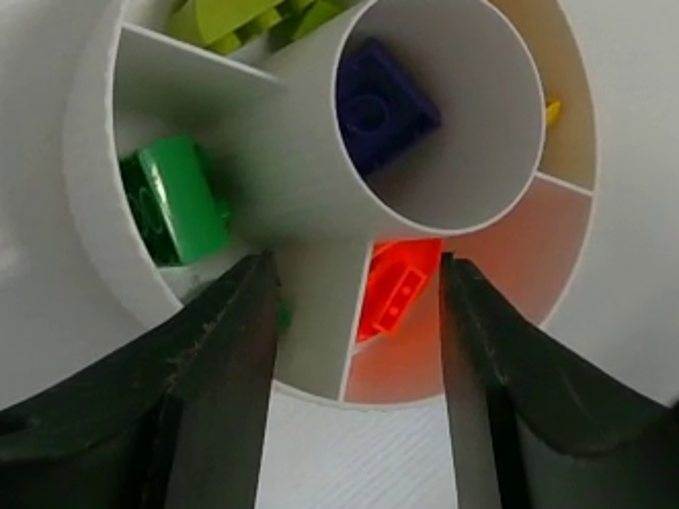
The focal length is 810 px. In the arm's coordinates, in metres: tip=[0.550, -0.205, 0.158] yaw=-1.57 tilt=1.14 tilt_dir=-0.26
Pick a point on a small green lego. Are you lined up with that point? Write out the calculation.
Small green lego: pixel (181, 220)
Going straight down, the gripper lands at: (169, 305)
Error right in the picture ~ -0.015 m
Error up in the picture ~ 0.019 m
Picture right, in the arm's axes = (cos(yaw), sin(yaw)) = (cos(-1.57), sin(-1.57)) = (0.001, -1.000)
Picture up, in the arm's axes = (-sin(yaw), cos(yaw)) = (1.000, 0.001)
Move = error right * picture right + error up * picture up = -0.015 * (0.001, -1.000) + 0.019 * (1.000, 0.001) = (0.019, 0.015) m
Goal = tip + move = (0.550, -0.205) + (0.019, 0.015) = (0.569, -0.190) m
Distance to move = sqrt(0.019**2 + 0.015**2) = 0.024 m
Lined up (within 0.02 m)? 0.024 >= 0.02, so no
